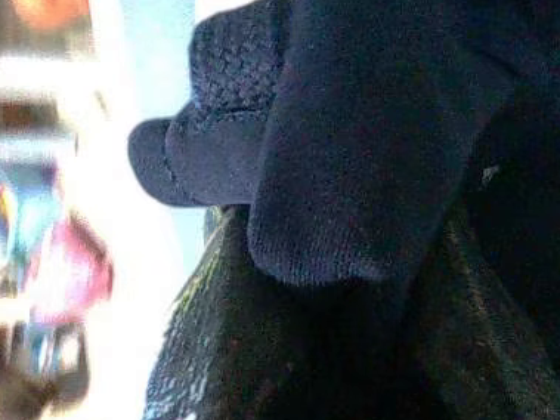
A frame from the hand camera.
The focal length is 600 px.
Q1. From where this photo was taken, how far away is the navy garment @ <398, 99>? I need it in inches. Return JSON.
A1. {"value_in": 2.5}

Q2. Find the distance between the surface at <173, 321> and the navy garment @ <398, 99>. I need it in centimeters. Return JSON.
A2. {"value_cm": 3.4}

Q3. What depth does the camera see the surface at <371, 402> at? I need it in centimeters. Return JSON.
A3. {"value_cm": 6.8}

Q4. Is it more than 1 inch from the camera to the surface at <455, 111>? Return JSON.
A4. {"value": true}

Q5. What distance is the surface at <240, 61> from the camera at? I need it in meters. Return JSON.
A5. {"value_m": 0.085}

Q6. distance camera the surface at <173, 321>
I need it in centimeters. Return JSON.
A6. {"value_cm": 6.7}

